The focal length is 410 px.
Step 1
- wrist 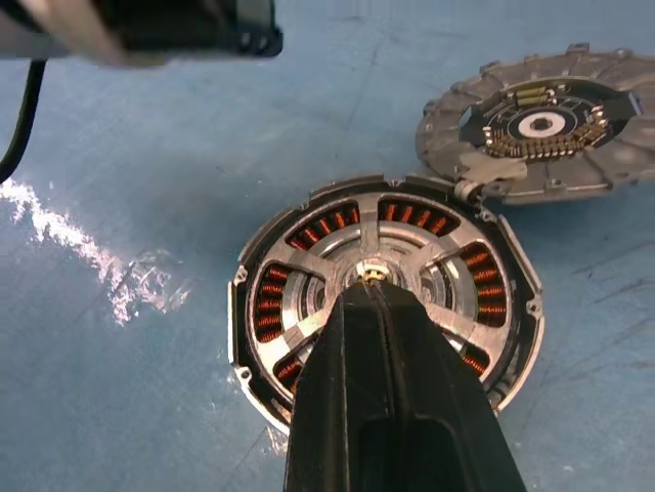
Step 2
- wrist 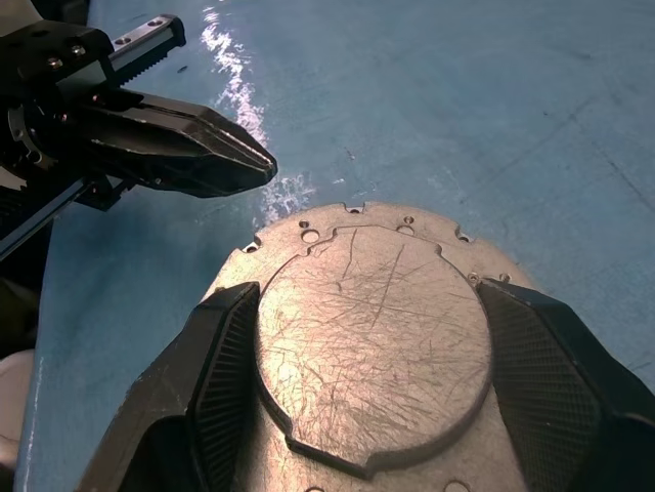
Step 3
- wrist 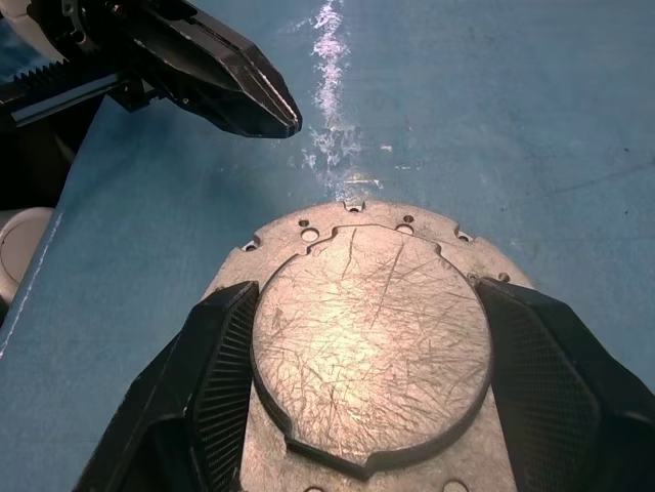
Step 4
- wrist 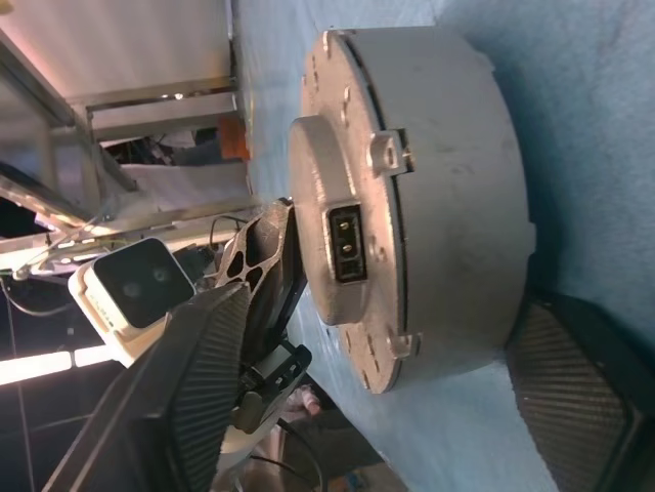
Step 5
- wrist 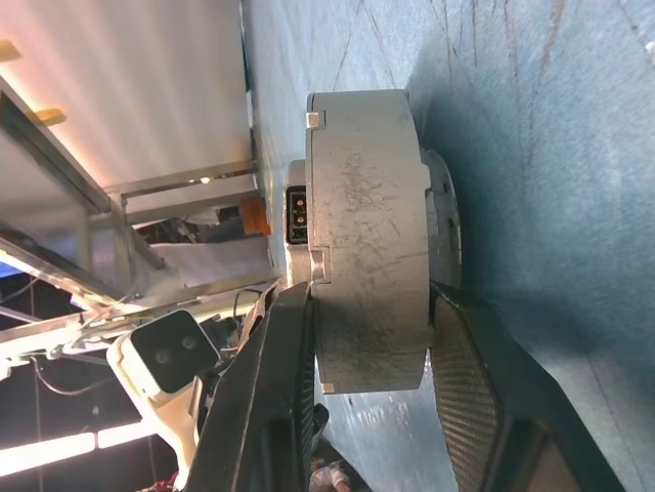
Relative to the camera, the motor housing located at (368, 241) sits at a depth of 8.6 cm.
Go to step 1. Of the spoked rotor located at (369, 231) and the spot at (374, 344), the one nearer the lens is the spot at (374, 344).
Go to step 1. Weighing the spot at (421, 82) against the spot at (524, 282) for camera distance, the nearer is the spot at (524, 282).
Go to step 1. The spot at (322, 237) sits 13.3 cm from the camera.
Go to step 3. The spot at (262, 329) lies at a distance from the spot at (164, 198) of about 11.8 cm.
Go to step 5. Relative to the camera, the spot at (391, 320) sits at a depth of 8.8 cm.
